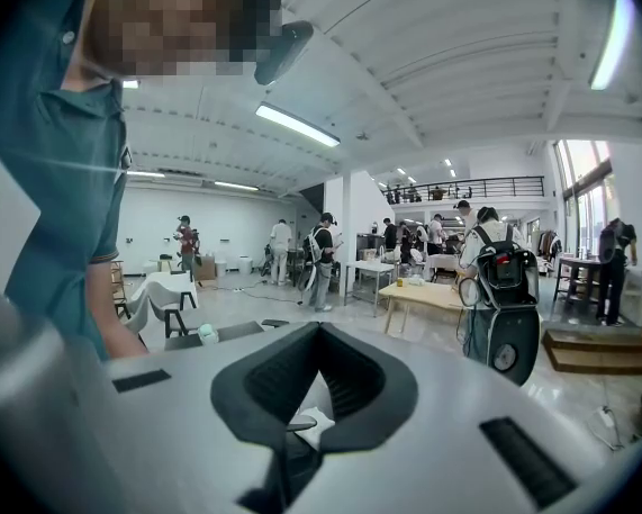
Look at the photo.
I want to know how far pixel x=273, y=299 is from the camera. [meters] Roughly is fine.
~3.20 meters
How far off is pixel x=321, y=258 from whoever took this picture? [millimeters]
~2405 millimeters
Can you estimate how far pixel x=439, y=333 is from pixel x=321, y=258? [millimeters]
~1943 millimeters
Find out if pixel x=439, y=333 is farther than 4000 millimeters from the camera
No
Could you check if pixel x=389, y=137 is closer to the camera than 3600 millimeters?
Yes
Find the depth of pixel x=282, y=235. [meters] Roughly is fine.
~3.99 meters
